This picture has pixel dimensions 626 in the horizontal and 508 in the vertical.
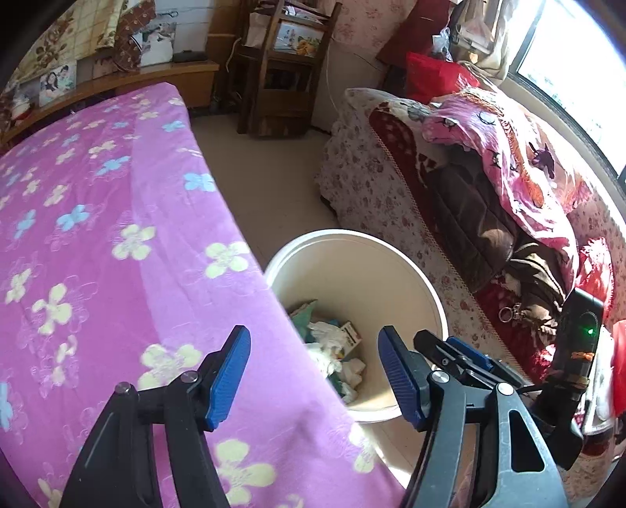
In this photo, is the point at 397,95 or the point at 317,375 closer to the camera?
the point at 317,375

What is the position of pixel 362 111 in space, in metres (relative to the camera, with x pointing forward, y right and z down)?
(0.586, 0.146, -0.463)

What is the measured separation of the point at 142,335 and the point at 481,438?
182 mm

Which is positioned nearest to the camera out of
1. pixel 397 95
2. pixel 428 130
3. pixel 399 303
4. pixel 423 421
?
pixel 423 421

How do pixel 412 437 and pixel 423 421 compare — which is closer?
pixel 423 421

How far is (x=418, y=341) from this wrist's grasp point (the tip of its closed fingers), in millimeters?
98

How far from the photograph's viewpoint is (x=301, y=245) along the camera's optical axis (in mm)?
319

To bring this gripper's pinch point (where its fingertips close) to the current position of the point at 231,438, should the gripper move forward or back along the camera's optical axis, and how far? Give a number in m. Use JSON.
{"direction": "back", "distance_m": 0.026}

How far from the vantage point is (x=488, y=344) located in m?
0.443

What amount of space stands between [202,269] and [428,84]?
2.994 ft

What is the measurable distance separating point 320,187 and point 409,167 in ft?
1.473

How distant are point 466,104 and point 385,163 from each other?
0.952 ft

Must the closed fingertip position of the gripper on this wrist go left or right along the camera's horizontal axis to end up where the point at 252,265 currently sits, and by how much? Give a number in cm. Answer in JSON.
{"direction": "left", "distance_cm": 4.4}

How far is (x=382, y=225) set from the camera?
692 mm

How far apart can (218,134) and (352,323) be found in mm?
1203

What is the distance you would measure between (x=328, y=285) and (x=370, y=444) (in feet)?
1.053

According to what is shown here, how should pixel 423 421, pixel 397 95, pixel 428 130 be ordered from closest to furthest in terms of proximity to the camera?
pixel 423 421 → pixel 428 130 → pixel 397 95

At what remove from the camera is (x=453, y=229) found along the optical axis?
45.0cm

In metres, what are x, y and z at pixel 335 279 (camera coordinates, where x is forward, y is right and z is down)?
(0.419, 0.040, 0.019)

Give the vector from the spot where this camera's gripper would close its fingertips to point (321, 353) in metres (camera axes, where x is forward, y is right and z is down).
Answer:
(0.269, 0.016, 0.113)

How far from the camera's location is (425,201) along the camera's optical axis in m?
0.508

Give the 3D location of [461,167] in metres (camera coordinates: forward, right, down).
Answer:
(0.405, 0.315, -0.214)

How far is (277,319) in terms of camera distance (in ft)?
0.521

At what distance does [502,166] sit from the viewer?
0.369 metres

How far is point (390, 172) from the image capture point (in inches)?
23.33

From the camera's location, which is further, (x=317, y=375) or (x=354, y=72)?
(x=354, y=72)

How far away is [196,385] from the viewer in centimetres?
7.0
